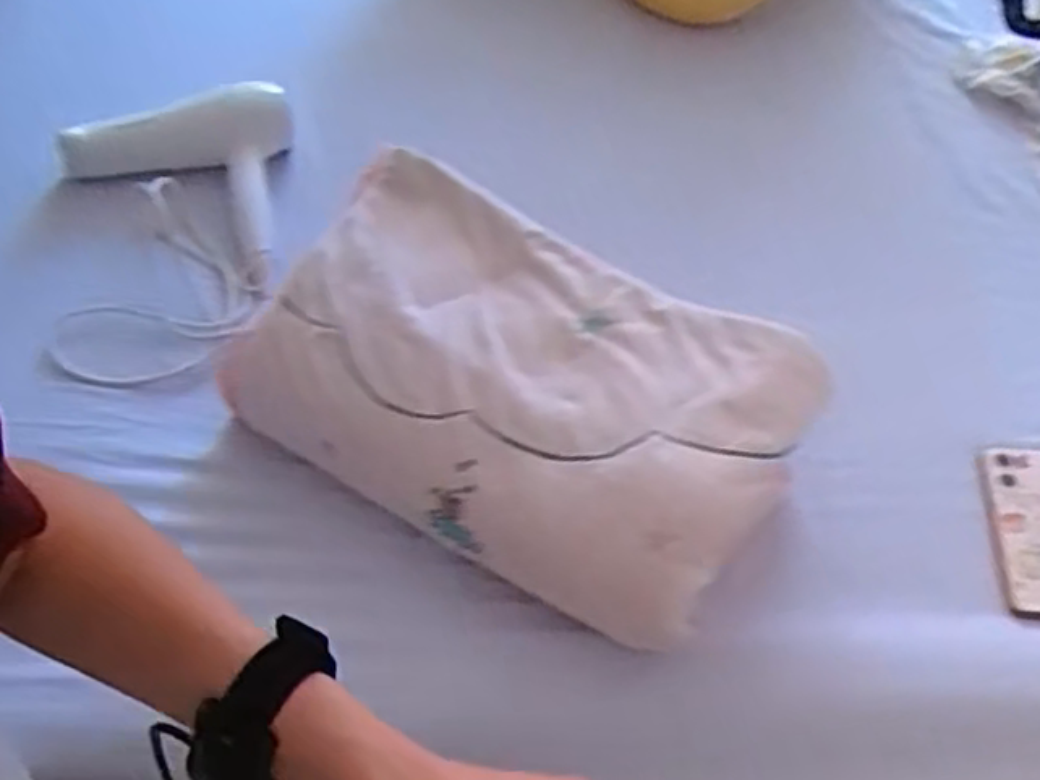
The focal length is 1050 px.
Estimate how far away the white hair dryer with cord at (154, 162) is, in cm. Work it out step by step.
Edge pixels: (170, 104), (170, 379)
Real span ≈ 28.3 cm
Span in the image = 379 - 104 = 275 px
Depth = focal length * real span / span in the image = 1050 * 28.3 / 275 = 108.1 cm
